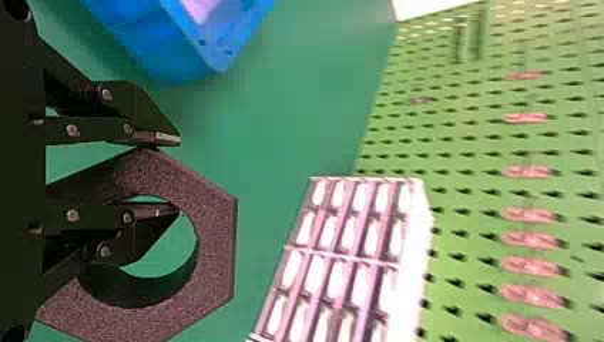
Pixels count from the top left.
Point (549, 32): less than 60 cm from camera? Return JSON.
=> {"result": false}
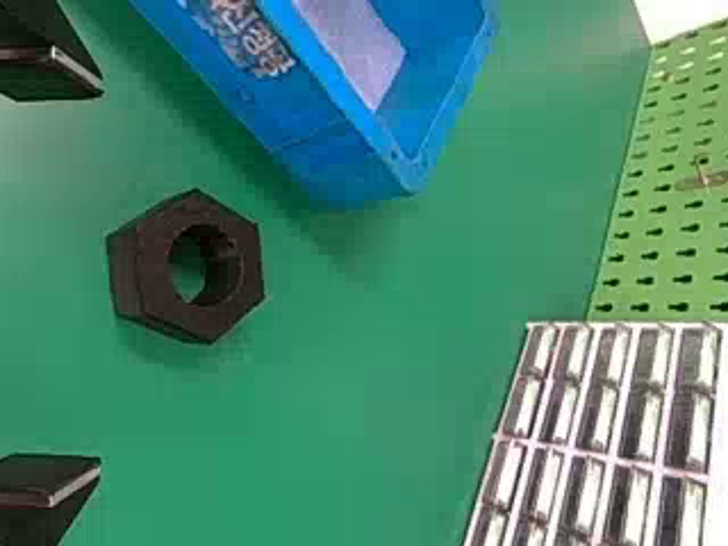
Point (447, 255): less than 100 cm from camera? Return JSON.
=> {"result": true}
